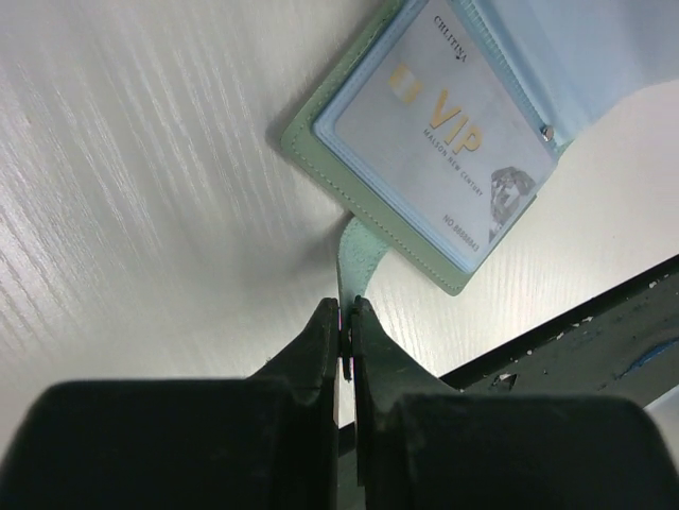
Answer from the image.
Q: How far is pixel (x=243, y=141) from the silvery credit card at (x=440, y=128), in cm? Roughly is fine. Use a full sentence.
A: The silvery credit card at (x=440, y=128) lies at a distance from pixel (x=243, y=141) of about 7 cm.
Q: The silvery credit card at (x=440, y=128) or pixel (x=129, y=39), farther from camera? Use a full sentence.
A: When the silvery credit card at (x=440, y=128) and pixel (x=129, y=39) are compared by camera distance, the farther is the silvery credit card at (x=440, y=128).
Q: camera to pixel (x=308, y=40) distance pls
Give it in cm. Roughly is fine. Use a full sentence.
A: Seen from the camera, pixel (x=308, y=40) lies at a depth of 12 cm.
